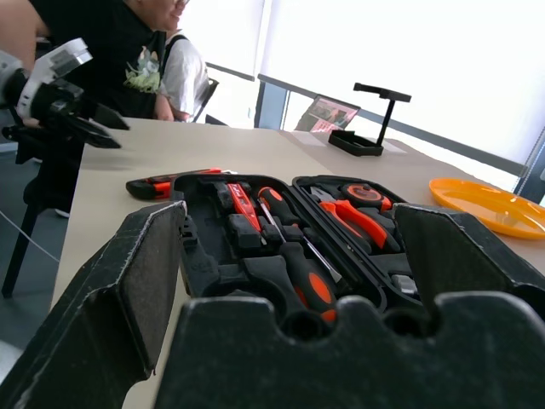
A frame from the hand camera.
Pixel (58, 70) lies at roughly forty-two centimetres from the camera.
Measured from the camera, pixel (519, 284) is six centimetres away.
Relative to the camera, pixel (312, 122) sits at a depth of one hundred twenty-one centimetres.
